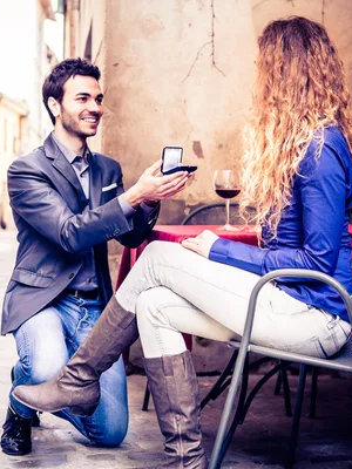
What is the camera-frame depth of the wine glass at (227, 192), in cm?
348.2
